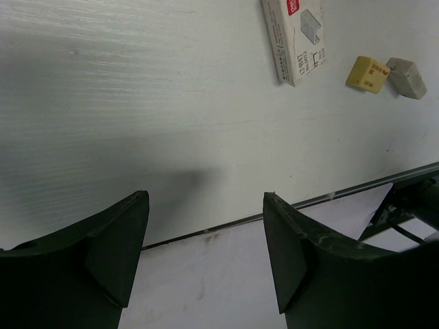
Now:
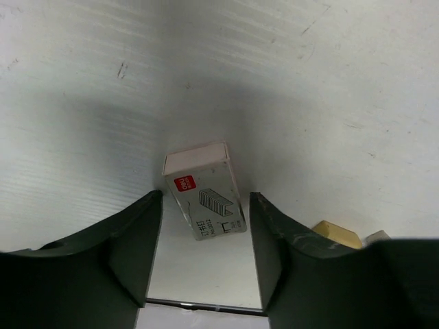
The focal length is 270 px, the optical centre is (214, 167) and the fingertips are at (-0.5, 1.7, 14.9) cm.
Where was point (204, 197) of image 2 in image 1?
[303, 20]
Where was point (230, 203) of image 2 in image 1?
[319, 26]
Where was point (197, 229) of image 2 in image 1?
[297, 66]
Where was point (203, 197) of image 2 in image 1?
[302, 21]
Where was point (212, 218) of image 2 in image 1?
[307, 49]
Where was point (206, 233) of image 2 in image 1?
[303, 70]
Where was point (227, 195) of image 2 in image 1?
[317, 16]
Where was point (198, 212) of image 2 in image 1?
[299, 43]
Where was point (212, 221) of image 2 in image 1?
[307, 52]
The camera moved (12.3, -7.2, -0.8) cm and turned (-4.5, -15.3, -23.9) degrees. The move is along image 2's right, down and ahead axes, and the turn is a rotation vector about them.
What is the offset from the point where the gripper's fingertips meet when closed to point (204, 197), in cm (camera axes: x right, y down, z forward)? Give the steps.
In image 1: (303, 20)
Lens distortion: small
Without the rotation = (303, 20) rotated by (4.5, 15.3, 23.9) degrees = (471, 40)
Parallax in x = 471 - 204 = 267 px
Pixels from centre = 471 - 214 = 257 px
Depth = (focal length * move right - pixels from centre * move ahead) / parallax = (270 * 12.3 - 257 * (-0.8)) / 267 = (3321 - (-205.6)) / 267 = 3526.6 / 267 = 13.2 cm
Right of the camera = (x - centre x) * depth / focal length = (204 - 214) * 13.2 / 270 = -0.5 cm
Down from the camera = (y - centre y) * depth / focal length = (197 - 167) * 13.2 / 270 = 1.5 cm
Offset = (right, down, depth) - fingertips = (-0.5, 1.5, 13.2) - (-0.5, 1.7, 14.9) = (0.0, -0.2, -1.7) cm
Would closing now pinch that exact spot? maybe
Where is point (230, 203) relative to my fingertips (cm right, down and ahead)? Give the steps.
In image 1: (319, 26)
Lens distortion: small
Without the rotation = (319, 26) rotated by (4.5, 15.3, 23.9) degrees = (490, 53)
Parallax in x = 490 - 230 = 260 px
Pixels from centre = 490 - 214 = 276 px
Depth = (focal length * move right - pixels from centre * move ahead) / parallax = (270 * 12.3 - 276 * (-0.8)) / 260 = (3321 - (-220.8)) / 260 = 3541.8 / 260 = 13.6 cm
Right of the camera = (x - centre x) * depth / focal length = (230 - 214) * 13.6 / 270 = 0.8 cm
Down from the camera = (y - centre y) * depth / focal length = (203 - 167) * 13.6 / 270 = 1.8 cm
Offset = (right, down, depth) - fingertips = (0.8, 1.8, 13.6) - (-0.5, 1.7, 14.9) = (1.3, 0.1, -1.3) cm
Would closing now pinch that exact spot? yes
